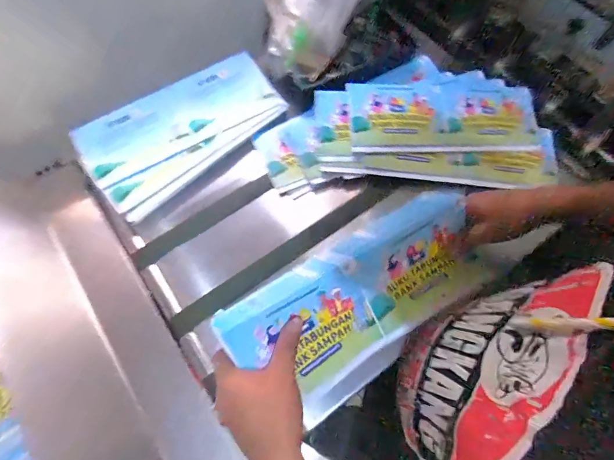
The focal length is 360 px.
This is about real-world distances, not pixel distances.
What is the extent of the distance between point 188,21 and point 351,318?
664mm

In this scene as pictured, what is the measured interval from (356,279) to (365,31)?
1.529ft

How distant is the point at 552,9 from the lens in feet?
1.99

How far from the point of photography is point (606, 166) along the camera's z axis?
23.91 inches

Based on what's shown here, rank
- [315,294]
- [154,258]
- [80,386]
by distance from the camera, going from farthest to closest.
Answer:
[154,258] → [80,386] → [315,294]

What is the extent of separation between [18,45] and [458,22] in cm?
79.5

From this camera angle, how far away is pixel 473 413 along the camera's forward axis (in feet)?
0.92

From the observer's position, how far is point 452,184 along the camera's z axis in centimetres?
56.3

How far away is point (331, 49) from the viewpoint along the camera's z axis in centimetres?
61.4

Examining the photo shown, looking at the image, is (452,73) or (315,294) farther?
(452,73)

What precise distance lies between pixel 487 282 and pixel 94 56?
80.6 cm

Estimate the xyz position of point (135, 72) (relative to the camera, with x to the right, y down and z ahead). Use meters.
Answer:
(-0.360, -0.331, 0.759)

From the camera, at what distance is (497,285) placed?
43.8 cm

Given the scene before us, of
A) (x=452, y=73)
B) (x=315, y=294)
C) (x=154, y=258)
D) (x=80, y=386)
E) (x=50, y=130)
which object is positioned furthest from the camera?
(x=50, y=130)

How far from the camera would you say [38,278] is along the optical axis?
1.564 ft

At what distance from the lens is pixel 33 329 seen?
1.476 feet

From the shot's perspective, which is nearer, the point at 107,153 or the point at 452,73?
the point at 107,153

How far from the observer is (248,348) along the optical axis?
14.20 inches

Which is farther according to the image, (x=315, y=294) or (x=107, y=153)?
(x=107, y=153)

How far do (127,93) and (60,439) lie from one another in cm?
65.2

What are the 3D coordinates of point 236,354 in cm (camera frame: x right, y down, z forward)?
(-6.9, 12.2, 35.5)

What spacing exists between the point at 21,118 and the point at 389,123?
27.77 inches

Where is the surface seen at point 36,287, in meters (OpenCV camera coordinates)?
(-0.353, 0.075, 0.471)
